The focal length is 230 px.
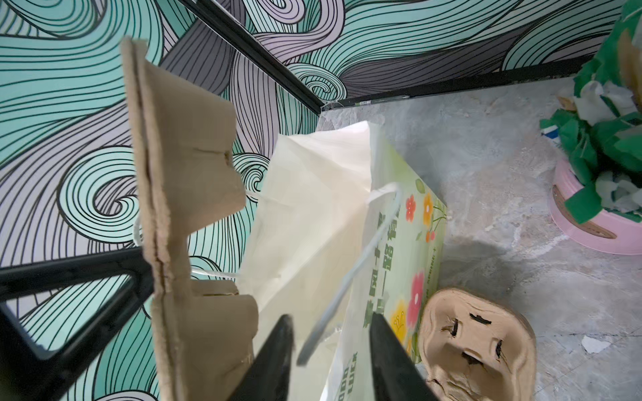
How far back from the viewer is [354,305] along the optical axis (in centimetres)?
14.1

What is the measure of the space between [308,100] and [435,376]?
0.628 m

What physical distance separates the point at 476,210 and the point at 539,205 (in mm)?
70

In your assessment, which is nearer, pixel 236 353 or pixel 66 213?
pixel 236 353

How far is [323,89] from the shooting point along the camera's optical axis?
0.612 metres

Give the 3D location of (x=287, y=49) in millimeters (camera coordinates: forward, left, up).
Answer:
(512, 97, 315)

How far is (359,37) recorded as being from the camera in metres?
0.420

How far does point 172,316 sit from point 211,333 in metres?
0.020

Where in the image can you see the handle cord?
(370, 250)

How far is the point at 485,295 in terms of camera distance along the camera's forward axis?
30.4 cm

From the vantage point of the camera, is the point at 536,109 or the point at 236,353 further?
the point at 536,109

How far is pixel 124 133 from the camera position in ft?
1.308

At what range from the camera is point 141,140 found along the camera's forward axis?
86mm

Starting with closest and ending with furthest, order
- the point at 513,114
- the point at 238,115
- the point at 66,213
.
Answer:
the point at 513,114 → the point at 66,213 → the point at 238,115

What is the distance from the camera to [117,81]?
1.258ft

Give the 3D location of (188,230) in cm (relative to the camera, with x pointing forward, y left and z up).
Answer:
(10.5, 6.6, -1.4)

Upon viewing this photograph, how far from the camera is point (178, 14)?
430 mm

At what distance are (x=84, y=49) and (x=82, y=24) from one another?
3.4cm
